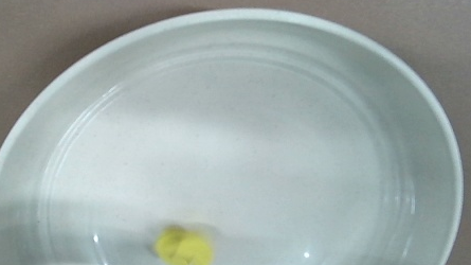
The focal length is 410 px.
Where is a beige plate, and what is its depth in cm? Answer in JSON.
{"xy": [352, 112], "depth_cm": 16.5}
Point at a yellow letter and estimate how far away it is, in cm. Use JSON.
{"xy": [185, 248], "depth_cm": 18.5}
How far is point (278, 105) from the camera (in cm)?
16.3
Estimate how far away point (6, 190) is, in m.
0.156
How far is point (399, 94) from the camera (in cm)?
15.4
